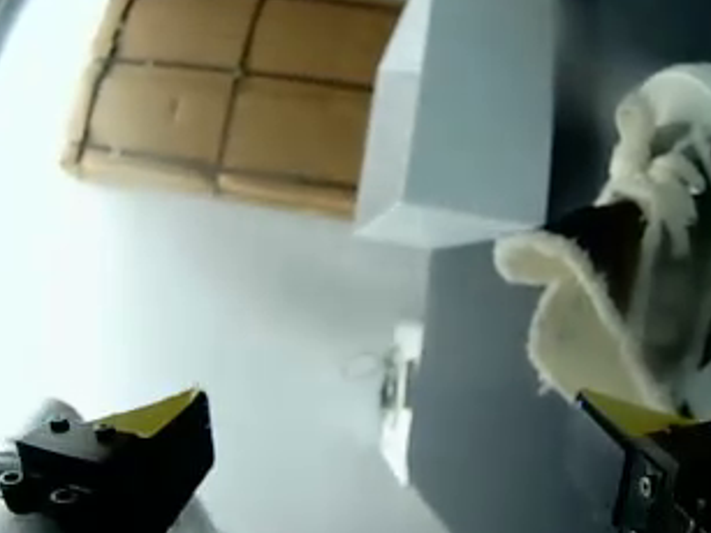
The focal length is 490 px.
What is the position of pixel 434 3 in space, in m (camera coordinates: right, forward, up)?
(0.074, 0.425, 0.255)

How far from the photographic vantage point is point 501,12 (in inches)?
17.16

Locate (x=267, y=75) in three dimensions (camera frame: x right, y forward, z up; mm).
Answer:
(-303, 1540, 632)

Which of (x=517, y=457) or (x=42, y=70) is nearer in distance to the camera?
(x=517, y=457)

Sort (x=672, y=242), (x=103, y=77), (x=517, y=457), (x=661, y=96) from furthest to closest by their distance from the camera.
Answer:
1. (x=103, y=77)
2. (x=517, y=457)
3. (x=661, y=96)
4. (x=672, y=242)

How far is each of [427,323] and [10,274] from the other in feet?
5.162

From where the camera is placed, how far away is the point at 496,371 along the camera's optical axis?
0.501m

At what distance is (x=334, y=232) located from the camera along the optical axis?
5.367ft

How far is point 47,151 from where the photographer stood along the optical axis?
155.2 cm

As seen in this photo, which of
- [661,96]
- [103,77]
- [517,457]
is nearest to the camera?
[661,96]

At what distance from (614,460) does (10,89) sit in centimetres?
219.2

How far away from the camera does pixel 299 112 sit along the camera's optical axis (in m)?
1.535

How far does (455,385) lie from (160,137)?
130.8 cm

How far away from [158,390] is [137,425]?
1.640m

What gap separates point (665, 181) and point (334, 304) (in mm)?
1475

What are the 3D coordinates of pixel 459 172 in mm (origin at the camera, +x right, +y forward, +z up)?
(93, 427, 84)

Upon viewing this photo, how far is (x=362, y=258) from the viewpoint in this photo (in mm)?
1640

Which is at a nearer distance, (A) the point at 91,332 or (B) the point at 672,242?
(B) the point at 672,242

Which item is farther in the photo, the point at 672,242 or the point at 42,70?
the point at 42,70

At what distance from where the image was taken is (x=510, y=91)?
43.5cm

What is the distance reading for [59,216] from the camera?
1.546 metres

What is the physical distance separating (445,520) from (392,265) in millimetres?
1130

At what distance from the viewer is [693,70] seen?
0.188 m
